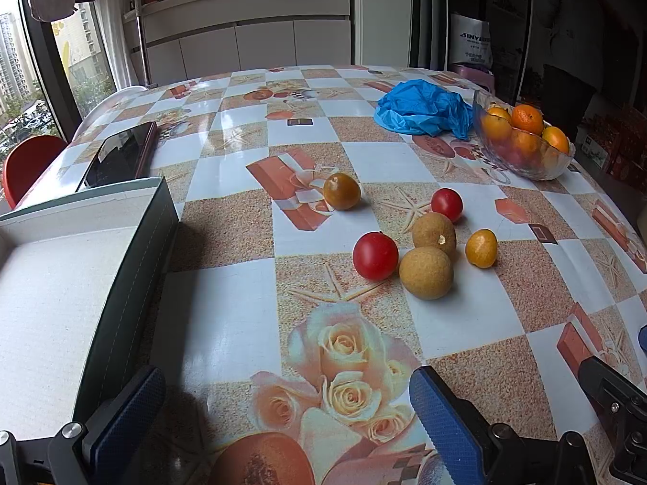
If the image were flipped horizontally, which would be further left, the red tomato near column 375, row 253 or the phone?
the red tomato
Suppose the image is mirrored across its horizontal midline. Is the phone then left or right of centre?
left
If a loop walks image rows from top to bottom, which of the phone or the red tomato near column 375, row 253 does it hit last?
the red tomato
